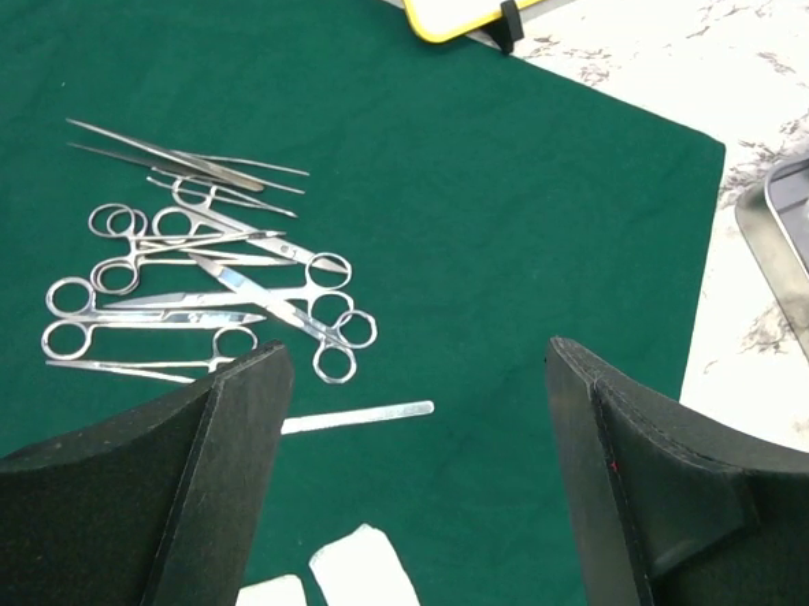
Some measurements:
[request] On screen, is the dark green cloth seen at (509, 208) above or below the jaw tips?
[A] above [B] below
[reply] A
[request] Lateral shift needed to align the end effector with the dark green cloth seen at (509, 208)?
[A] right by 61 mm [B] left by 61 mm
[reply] A
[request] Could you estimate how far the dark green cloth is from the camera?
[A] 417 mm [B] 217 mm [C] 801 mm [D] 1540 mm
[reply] A
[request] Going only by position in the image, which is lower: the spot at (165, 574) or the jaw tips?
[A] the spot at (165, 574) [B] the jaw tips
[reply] A
